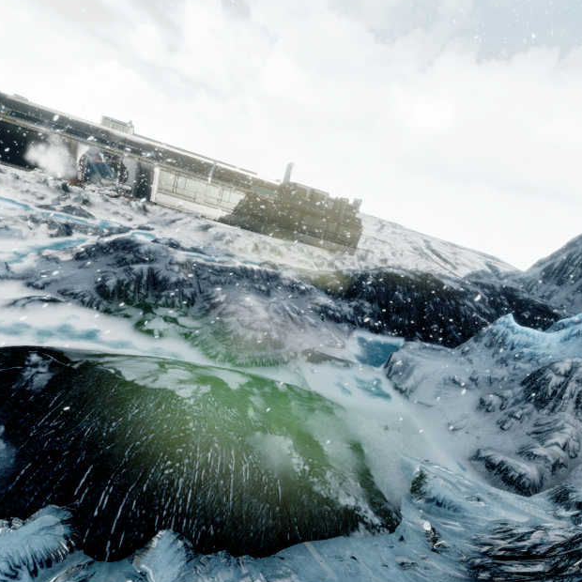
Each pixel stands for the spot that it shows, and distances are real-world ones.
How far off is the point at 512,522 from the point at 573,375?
4.58 meters

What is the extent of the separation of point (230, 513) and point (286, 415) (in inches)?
92.1

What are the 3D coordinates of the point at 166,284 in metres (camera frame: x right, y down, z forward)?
(-4.11, -0.21, 9.91)

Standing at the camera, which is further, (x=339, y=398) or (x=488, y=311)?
(x=488, y=311)

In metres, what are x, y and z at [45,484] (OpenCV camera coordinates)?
(-3.08, 2.43, 3.75)

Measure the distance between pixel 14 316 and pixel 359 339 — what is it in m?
11.6

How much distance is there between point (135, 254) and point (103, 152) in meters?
25.3

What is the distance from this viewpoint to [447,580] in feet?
11.8

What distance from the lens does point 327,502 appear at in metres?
4.70

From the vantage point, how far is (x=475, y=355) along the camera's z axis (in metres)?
10.7

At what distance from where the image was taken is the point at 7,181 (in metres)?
18.3

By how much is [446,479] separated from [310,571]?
3806mm

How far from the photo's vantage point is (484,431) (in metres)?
7.99

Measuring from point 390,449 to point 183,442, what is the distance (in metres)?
4.74

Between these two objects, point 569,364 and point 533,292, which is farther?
point 533,292

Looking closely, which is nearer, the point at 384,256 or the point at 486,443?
the point at 486,443

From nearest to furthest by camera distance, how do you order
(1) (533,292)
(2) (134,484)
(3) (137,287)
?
(2) (134,484), (3) (137,287), (1) (533,292)

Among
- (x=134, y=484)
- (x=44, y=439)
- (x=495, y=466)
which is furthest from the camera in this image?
(x=495, y=466)

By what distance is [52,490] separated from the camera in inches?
146

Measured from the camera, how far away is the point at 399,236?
4817 centimetres

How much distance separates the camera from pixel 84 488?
378 cm

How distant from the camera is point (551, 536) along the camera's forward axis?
3789 millimetres

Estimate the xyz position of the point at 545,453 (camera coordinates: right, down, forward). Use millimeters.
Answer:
(5604, 3579, 6614)
